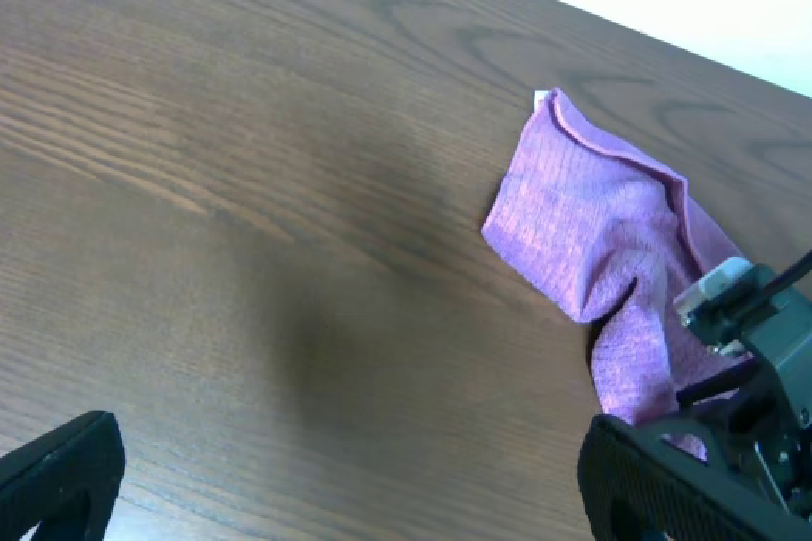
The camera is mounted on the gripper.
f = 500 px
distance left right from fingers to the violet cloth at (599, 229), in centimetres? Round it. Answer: 20 cm to the right
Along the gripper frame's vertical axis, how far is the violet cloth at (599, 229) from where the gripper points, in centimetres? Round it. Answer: 8 cm down
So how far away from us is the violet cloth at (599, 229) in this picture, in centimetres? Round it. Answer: 40 cm
